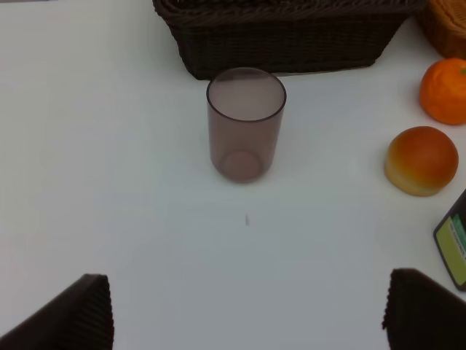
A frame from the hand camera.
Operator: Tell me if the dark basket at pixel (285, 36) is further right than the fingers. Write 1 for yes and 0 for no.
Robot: 1
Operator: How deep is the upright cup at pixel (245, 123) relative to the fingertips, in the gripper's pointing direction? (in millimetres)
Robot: 239
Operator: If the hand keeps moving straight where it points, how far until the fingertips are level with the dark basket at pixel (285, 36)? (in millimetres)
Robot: 397
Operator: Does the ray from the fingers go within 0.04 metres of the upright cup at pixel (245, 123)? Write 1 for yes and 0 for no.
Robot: 1
